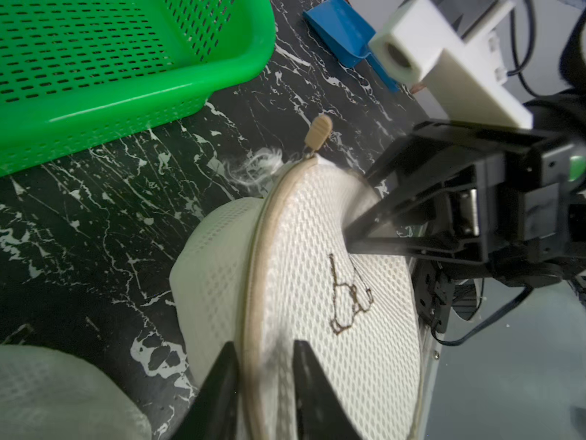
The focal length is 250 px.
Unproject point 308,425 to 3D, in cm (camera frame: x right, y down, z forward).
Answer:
(0.4, 5.0, 6.6)

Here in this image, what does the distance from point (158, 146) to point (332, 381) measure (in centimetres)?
21.6

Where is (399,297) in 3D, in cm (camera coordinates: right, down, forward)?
(7.7, 5.3, 19.0)

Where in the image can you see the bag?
[325, 285]

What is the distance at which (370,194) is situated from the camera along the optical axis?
8.05 inches

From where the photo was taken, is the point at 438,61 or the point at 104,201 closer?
the point at 438,61

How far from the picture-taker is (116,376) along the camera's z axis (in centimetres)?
15.9

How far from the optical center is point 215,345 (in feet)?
0.295

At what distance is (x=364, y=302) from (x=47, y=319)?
0.670 ft

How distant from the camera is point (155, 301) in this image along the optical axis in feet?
0.600

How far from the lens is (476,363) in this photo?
386 millimetres

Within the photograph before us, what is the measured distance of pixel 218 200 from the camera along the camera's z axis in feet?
0.761

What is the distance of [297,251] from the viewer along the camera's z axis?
109 millimetres

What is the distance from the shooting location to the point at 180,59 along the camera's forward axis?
23.7 centimetres

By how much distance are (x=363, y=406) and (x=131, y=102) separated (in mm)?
186

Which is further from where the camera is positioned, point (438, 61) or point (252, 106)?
point (252, 106)

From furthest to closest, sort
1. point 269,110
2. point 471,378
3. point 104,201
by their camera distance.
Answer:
point 471,378
point 269,110
point 104,201

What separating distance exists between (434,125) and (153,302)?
0.254 meters
